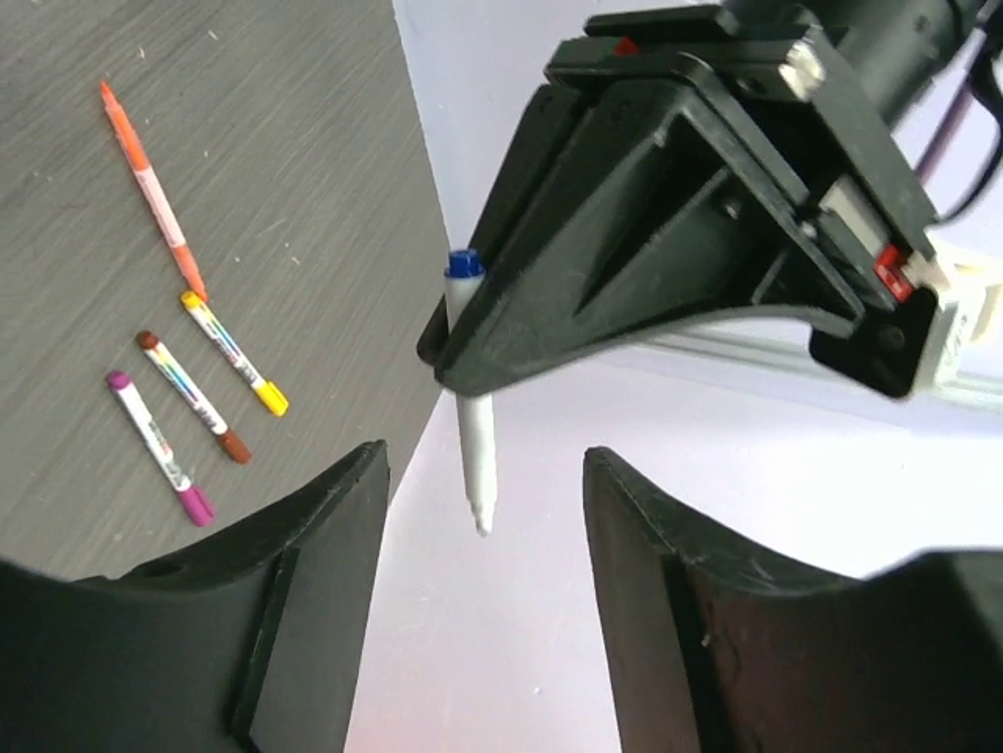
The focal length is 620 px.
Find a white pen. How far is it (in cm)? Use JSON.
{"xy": [464, 273], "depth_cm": 14.5}
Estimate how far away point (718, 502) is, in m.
0.74
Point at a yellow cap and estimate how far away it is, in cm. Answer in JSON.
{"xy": [270, 392], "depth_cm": 47.8}
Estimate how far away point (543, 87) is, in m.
0.16
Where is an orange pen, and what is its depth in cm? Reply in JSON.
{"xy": [127, 137], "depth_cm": 32.5}
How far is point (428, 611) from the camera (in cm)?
71.1
